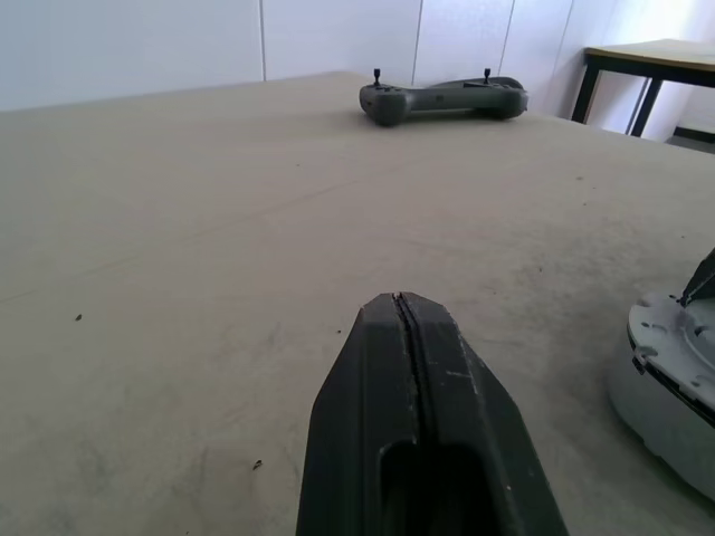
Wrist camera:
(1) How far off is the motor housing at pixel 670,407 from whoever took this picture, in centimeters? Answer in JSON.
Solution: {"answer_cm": 13.6}
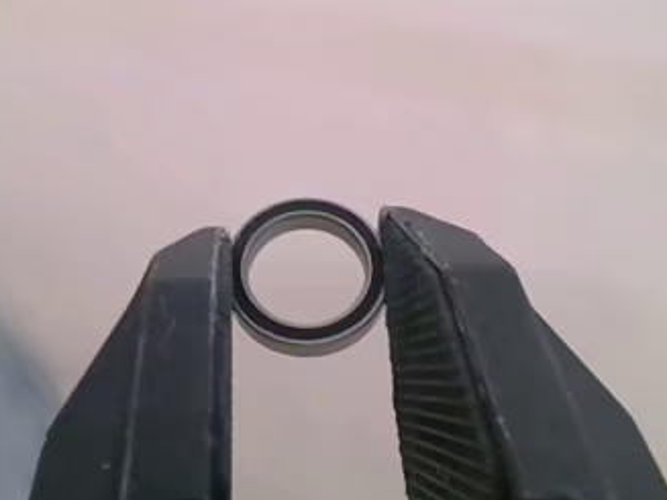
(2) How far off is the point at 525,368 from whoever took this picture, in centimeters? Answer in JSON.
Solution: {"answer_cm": 6.8}
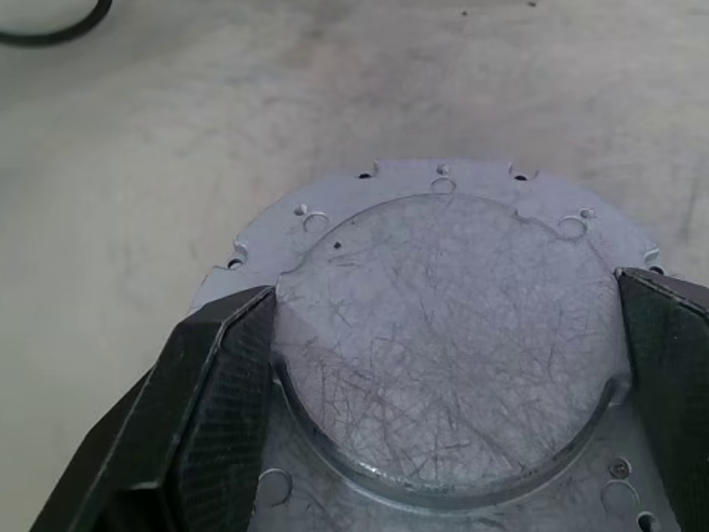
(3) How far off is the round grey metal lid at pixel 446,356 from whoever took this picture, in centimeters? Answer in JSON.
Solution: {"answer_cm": 9.6}
